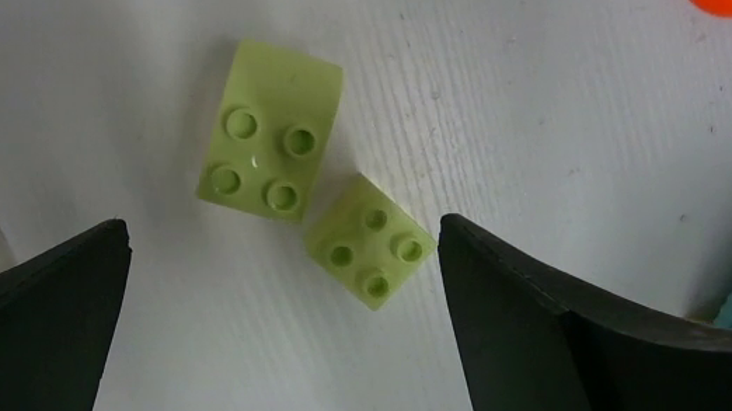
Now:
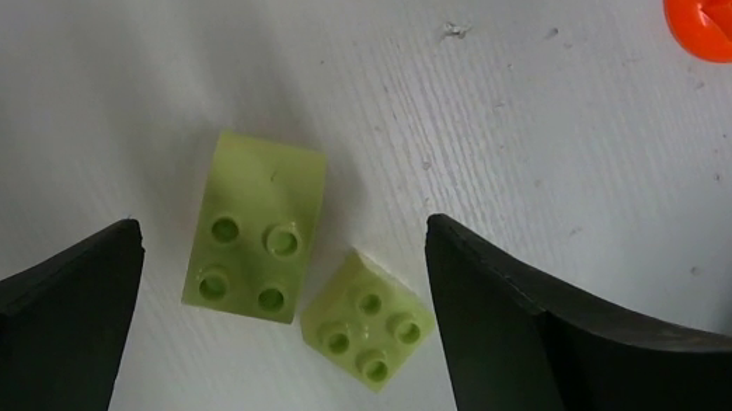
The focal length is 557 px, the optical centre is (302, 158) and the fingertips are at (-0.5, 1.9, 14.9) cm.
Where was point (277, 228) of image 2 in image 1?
[295, 127]
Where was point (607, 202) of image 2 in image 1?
[605, 146]
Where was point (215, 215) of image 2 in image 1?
[234, 112]
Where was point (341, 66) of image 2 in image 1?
out of view
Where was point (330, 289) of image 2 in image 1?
[334, 208]
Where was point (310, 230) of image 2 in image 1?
[326, 133]
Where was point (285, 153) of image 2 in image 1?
[304, 61]
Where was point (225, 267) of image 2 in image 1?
[240, 163]
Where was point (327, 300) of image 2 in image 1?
[331, 218]
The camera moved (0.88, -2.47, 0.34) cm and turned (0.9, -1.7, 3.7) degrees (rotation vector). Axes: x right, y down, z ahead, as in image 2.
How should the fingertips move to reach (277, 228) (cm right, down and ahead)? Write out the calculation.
Match in image 1: (295, 127)
Lens distortion: small
Without the rotation = (295, 127) rotated by (-0.9, 1.7, -3.7) degrees = (310, 136)
Disparity in y = 136 - 228 = -92 px
Pixels from centre = 136 - 158 = -22 px
Depth = (focal length * move down - pixels from centre * move ahead) / disparity = (557 * (-2.47) - (-22) * 0.34) / (-92) = (-1375.79 - (-7.48)) / (-92) = -1368.31 / (-92) = 14.9 cm
Right of the camera = (x - centre x) * depth / focal length = (277 - 302) * 14.9 / 557 = -0.7 cm
Down from the camera = (y - centre y) * depth / focal length = (228 - 158) * 14.9 / 557 = 1.9 cm
From the fingertips = (right, down, depth) - fingertips = (-0.7, 1.9, 14.9) - (-0.5, 1.9, 14.9) = (-0.2, 0.0, 0.0) cm
Between the fingers? yes
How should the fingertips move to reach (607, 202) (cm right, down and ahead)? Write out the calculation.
Match in image 1: (605, 146)
Lens distortion: small
Without the rotation = (605, 146) rotated by (-0.9, 1.7, -3.7) degrees = (625, 134)
Disparity in y = 134 - 202 = -68 px
Pixels from centre = 134 - 158 = -24 px
Depth = (focal length * move down - pixels from centre * move ahead) / disparity = (557 * (-2.47) - (-24) * 0.34) / (-68) = (-1375.79 - (-8.16)) / (-68) = -1367.63 / (-68) = 20.1 cm
Right of the camera = (x - centre x) * depth / focal length = (607 - 302) * 20.1 / 557 = 11.0 cm
Down from the camera = (y - centre y) * depth / focal length = (202 - 158) * 20.1 / 557 = 1.6 cm
From the fingertips = (right, down, depth) - fingertips = (11.0, 1.6, 20.1) - (-0.5, 1.9, 14.9) = (11.5, -0.3, 5.2) cm
Between the fingers? no
